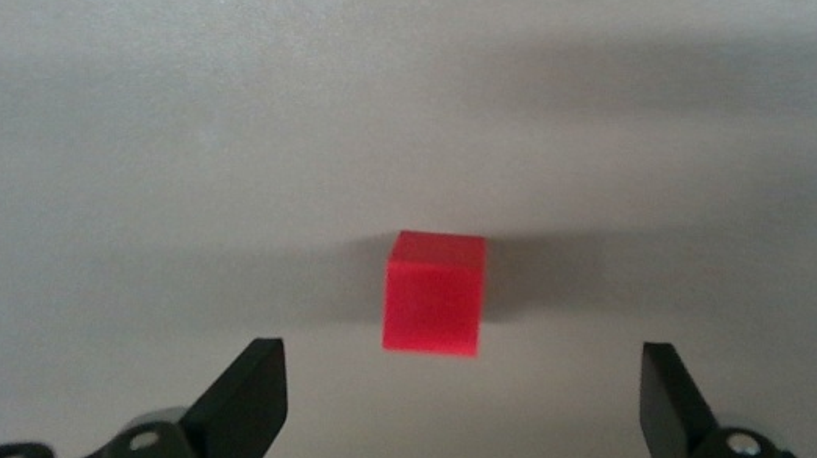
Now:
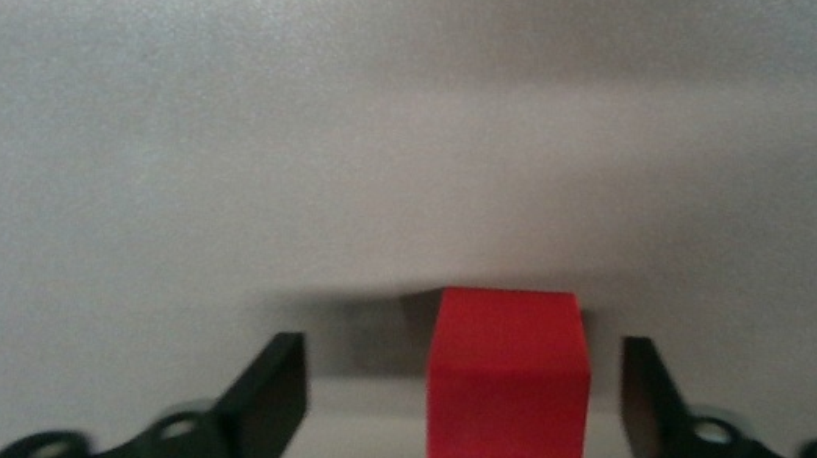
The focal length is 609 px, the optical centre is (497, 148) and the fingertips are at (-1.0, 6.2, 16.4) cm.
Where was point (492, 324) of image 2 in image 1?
[428, 247]
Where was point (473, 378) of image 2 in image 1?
[414, 276]
